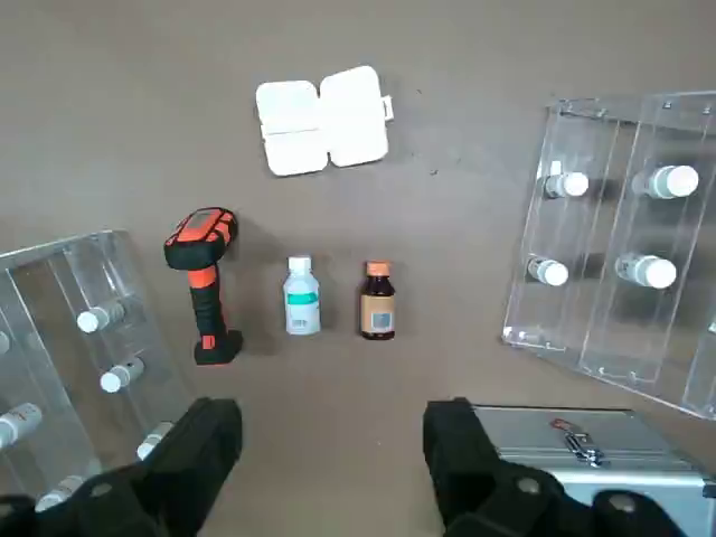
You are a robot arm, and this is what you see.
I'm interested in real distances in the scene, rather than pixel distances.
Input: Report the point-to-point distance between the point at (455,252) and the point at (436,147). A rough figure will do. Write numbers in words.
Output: Five inches.
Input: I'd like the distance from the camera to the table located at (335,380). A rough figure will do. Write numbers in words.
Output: Twenty-four inches.
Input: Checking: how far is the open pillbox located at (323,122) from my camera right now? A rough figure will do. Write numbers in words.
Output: Twenty-one inches.
